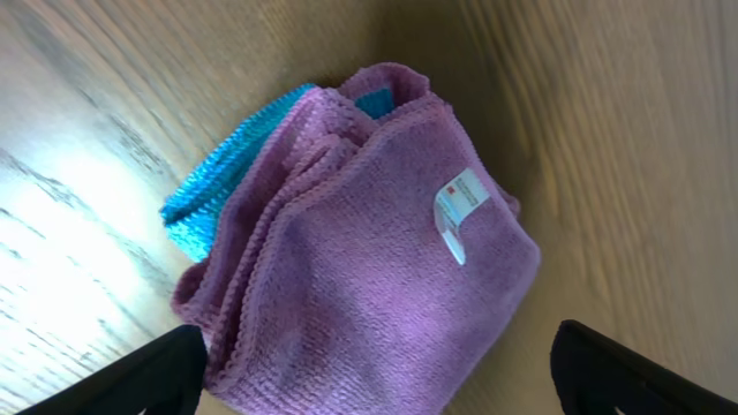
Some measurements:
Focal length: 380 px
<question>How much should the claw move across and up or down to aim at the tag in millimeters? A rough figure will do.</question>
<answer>Right by 39 millimetres; up by 8 millimetres.</answer>
